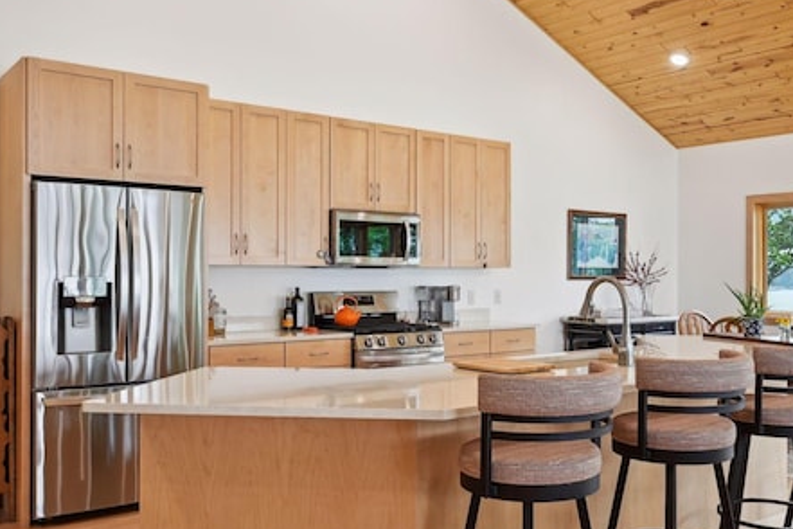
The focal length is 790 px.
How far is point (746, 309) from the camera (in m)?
5.414
